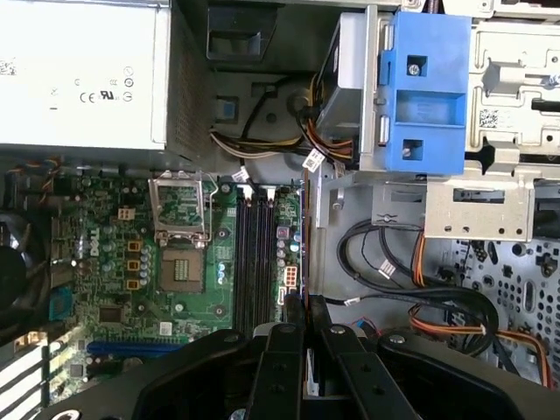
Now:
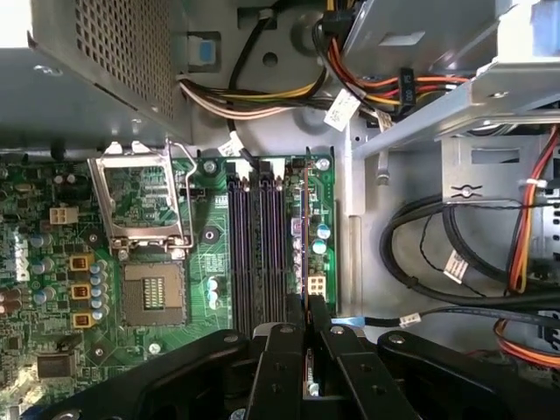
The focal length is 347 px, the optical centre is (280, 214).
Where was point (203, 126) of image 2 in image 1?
[222, 159]
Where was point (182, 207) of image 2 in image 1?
[205, 214]
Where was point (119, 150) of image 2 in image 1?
[169, 176]
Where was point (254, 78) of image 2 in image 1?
[259, 129]
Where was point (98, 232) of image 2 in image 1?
[147, 226]
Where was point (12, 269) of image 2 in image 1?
[88, 247]
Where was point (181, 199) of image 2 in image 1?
[205, 208]
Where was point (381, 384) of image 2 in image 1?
on the gripper
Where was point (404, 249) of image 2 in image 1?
[353, 253]
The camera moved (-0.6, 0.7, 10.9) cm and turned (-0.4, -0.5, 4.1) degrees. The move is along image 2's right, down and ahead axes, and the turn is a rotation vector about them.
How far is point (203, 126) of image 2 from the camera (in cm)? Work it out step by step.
In image 1: (222, 159)
Lens distortion: small
Corrected for the turn = (222, 159) rotated by (0.4, 0.5, -4.1) degrees = (221, 161)
Parallax in y = 161 - 126 = 35 px
Pixels from centre = 161 - 214 = -53 px
Depth = (focal length × move down - pixels from centre × move ahead) / parallax = (347 × 0.7 - (-53) × 10.9) / 35 = (242.9 - (-577.7)) / 35 = 820.6 / 35 = 23.4 cm
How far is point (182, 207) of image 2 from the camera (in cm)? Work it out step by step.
In image 1: (205, 214)
Lens distortion: small
Corrected for the turn = (205, 214) rotated by (0.4, 0.5, -4.1) degrees = (208, 217)
Parallax in x = 208 - 182 = 26 px
Pixels from centre = 208 - 280 = -72 px
Depth = (focal length × move right - pixels from centre × move ahead) / parallax = (347 × (-0.6) - (-72) × 10.9) / 26 = (-208.2 - (-784.8)) / 26 = 576.6 / 26 = 22.2 cm
